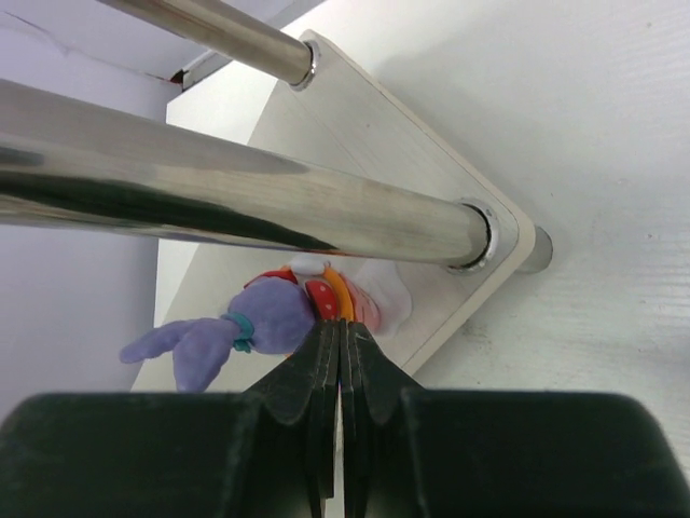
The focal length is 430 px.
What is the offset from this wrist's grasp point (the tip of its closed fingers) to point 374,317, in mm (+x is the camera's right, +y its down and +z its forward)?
(17, 8, 42)

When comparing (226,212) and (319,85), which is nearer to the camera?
(226,212)

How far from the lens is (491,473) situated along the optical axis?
29 mm

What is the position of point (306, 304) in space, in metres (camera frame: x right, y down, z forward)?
(-0.013, 0.017, 0.156)

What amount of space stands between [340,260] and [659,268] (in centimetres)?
14.3

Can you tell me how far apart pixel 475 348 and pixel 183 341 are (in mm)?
163

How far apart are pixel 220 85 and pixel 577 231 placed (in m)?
0.421

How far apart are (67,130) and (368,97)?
17.1 centimetres

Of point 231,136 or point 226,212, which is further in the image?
point 231,136

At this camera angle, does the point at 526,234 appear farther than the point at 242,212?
Yes

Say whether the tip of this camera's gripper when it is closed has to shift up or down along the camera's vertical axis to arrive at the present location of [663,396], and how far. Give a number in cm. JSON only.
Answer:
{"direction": "down", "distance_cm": 3.8}

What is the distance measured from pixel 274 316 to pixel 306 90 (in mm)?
163

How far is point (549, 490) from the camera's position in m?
0.028

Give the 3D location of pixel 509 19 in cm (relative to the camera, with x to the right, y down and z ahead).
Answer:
(9.3, -13.3, 23.5)

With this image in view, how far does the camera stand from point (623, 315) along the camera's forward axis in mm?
185

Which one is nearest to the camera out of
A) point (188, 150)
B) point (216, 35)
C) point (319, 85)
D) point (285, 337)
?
point (188, 150)

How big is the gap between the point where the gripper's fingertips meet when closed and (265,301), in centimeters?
2.5

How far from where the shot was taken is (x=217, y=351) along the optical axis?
0.418 ft

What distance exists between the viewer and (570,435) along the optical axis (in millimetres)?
31

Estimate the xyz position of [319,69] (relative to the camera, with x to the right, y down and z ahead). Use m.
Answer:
(-0.014, -0.110, 0.249)

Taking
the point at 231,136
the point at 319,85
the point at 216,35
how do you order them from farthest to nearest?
the point at 231,136 > the point at 319,85 > the point at 216,35

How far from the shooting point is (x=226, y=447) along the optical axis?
0.033 meters

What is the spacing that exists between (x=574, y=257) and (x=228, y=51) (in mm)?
205

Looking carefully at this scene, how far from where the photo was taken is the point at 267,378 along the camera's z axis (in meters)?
0.089

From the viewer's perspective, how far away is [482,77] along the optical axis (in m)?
0.244

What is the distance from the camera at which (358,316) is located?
17.0 cm

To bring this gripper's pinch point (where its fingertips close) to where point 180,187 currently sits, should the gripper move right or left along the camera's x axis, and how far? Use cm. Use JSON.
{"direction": "left", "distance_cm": 2.9}
